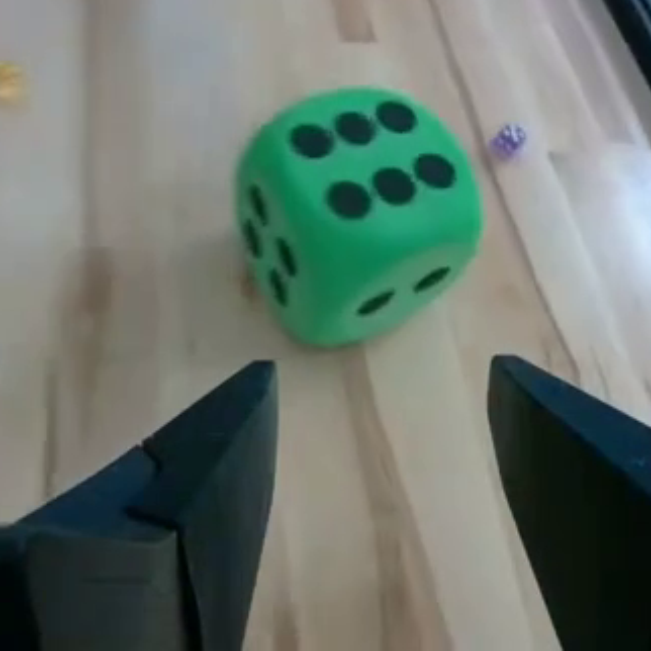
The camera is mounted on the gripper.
The green die lies roughly 13.4 centimetres from the fingertips.
